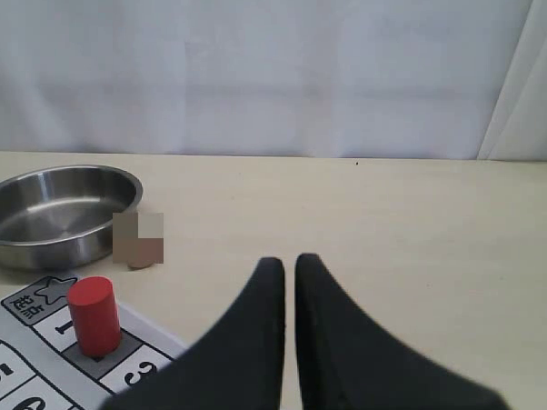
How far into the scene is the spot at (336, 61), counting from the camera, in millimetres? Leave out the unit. 645
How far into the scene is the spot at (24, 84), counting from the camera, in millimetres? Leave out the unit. 663
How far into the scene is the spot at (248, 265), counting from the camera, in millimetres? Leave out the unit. 473
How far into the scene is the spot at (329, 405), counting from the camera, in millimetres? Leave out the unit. 57
